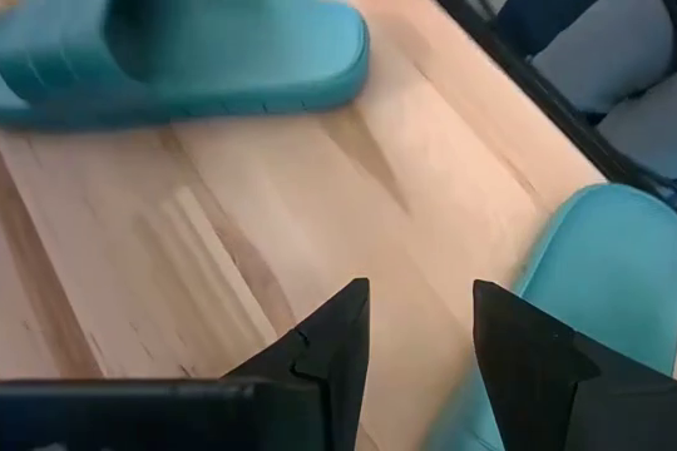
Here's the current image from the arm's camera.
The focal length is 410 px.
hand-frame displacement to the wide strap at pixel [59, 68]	194 millimeters left, 63 millimeters up, 142 millimeters forward
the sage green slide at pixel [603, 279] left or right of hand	right
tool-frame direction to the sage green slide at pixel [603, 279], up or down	down
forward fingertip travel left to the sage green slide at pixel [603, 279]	99 millimeters
